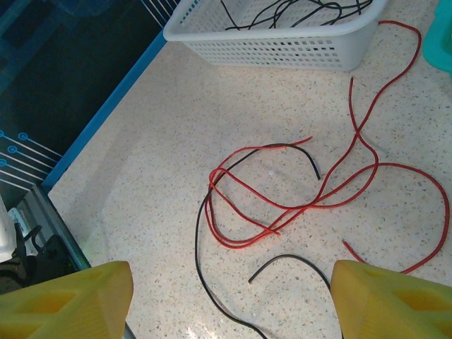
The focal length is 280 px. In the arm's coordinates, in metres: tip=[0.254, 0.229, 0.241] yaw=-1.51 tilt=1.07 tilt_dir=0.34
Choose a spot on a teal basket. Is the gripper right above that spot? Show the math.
Teal basket: at (436, 49)
Going straight down, the gripper lands at: (335, 316)
Error right in the picture ≈ 0.134 m
Error up in the picture ≈ 0.186 m
Picture right, in the arm's axes = (cos(yaw), sin(yaw)) = (cos(-1.51), sin(-1.51)) = (0.061, -0.998)
Picture up, in the arm's axes = (-sin(yaw), cos(yaw)) = (0.998, 0.061)
Move = error right × picture right + error up × picture up = 0.134 × (0.061, -0.998) + 0.186 × (0.998, 0.061) = (0.194, -0.122) m
Target = tip + move = (0.254, 0.229) + (0.194, -0.122) = (0.448, 0.107) m
Length of the move = √(0.194² + (-0.122)²) = 0.229 m
Lined up (within 0.02 m)? 0.229 ≥ 0.02, so no
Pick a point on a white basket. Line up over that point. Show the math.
White basket: at (309, 46)
Going straight down, the gripper lands at: (335, 316)
Error right in the picture ≈ 0.039 m (as if seen from straight overhead; perspective puts the point's pixel left of the landing spot)
Error up in the picture ≈ 0.296 m
Picture right, in the arm's axes = (cos(yaw), sin(yaw)) = (cos(-1.51), sin(-1.51)) = (0.061, -0.998)
Picture up, in the arm's axes = (-sin(yaw), cos(yaw)) = (0.998, 0.061)
Move = error right × picture right + error up × picture up = 0.039 × (0.061, -0.998) + 0.296 × (0.998, 0.061) = (0.298, -0.021) m
Target = tip + move = (0.254, 0.229) + (0.298, -0.021) = (0.552, 0.208) m
Length of the move = √(0.298² + (-0.021)²) = 0.299 m
Lined up before moving (within 0.02 m)? 0.299 ≥ 0.02, so no
